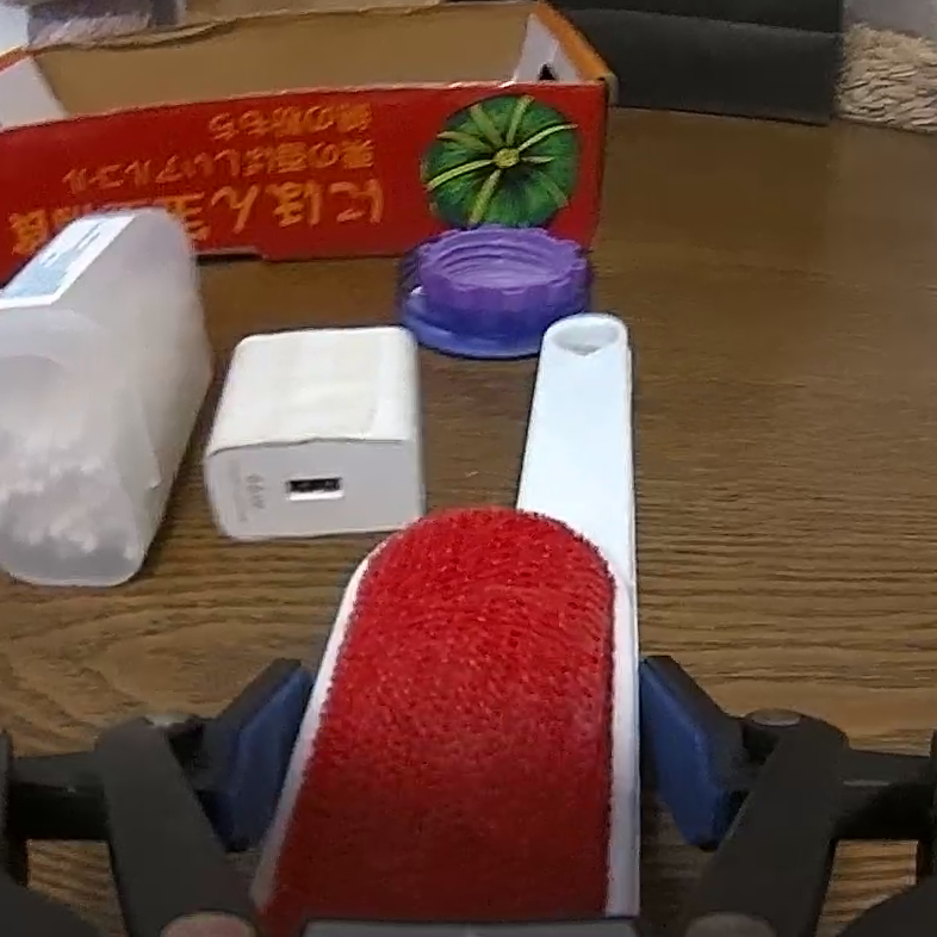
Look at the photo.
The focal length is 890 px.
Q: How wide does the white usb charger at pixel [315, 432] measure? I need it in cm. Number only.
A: 4.9
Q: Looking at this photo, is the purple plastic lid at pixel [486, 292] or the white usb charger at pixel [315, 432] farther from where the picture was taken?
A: purple plastic lid
